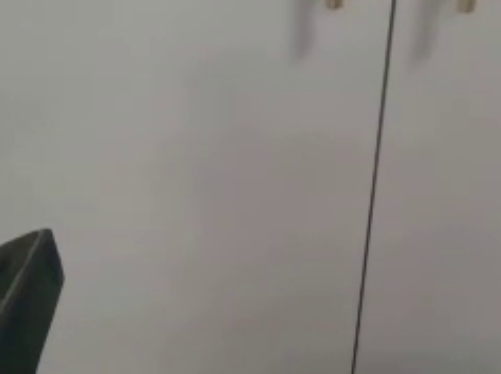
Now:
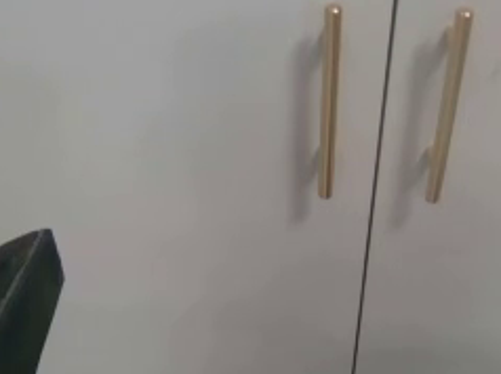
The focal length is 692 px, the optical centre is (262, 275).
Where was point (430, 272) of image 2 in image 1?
[457, 127]
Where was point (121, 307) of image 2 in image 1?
[93, 182]
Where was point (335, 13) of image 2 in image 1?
out of view
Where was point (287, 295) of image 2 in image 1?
[287, 162]
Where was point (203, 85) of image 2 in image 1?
out of view
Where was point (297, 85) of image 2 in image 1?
out of view
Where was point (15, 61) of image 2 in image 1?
out of view
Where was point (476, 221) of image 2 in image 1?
out of view
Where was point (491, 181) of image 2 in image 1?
out of view
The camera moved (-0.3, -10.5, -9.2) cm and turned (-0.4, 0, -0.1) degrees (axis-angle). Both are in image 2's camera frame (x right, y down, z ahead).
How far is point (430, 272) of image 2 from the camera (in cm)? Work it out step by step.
In image 1: (457, 127)
Lens distortion: small
Corrected for the turn = (457, 127) rotated by (0.4, 0, 0.1) degrees = (458, 122)
Disparity in y = 122 - 272 = -150 px
Pixels from centre = 122 - 275 = -153 px
Depth = (focal length * move down - pixels from centre * move ahead) / disparity = (692 * (-10.5) - (-153) * (-9.2)) / (-150) = (-7266 - 1407.6) / (-150) = -8673.6 / (-150) = 57.8 cm
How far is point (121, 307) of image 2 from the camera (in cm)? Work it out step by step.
In image 1: (93, 182)
Lens distortion: small
Corrected for the turn = (93, 182) rotated by (0.4, 0, 0.1) degrees = (93, 177)
Disparity in y = 177 - 307 = -130 px
Pixels from centre = 177 - 275 = -98 px
Depth = (focal length * move down - pixels from centre * move ahead) / disparity = (692 * (-10.5) - (-98) * (-9.2)) / (-130) = (-7266 - 901.6) / (-130) = -8167.6 / (-130) = 62.8 cm
